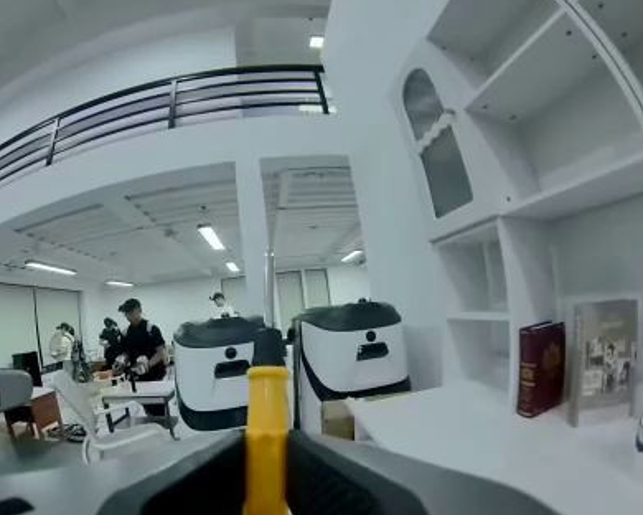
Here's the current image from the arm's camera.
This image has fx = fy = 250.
Relative to the camera, the surface at [253, 421] sits at a depth of 0.3 feet.
From where the picture was taken, the surface at [185, 220] is about 11.3 feet away.
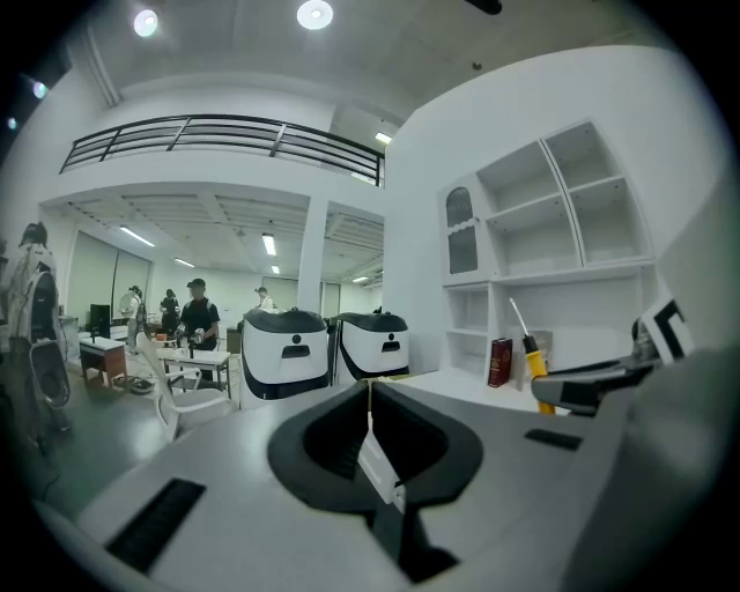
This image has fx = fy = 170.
Relative to the camera, the surface at [472, 189] sits at a depth of 2.7 feet.
From where the picture was taken, the surface at [375, 235] is about 11.3 feet away.
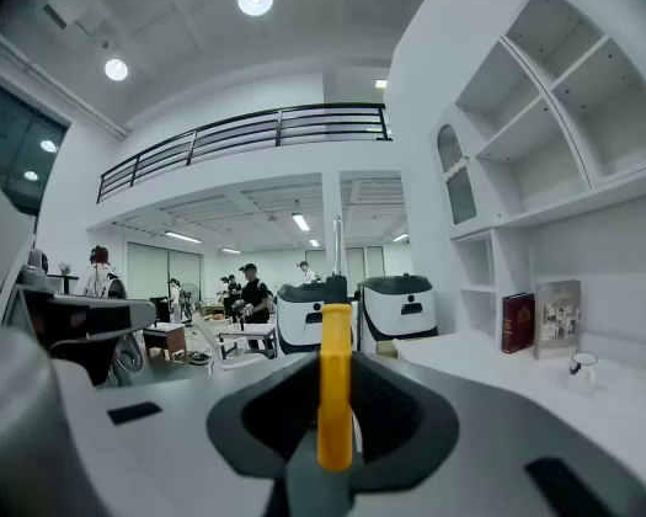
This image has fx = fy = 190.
Relative to the camera, the screwdriver at pixel [332, 383] sits at a depth of 0.3 feet.
From where the picture was taken, the surface at [288, 188] is about 10.2 feet away.
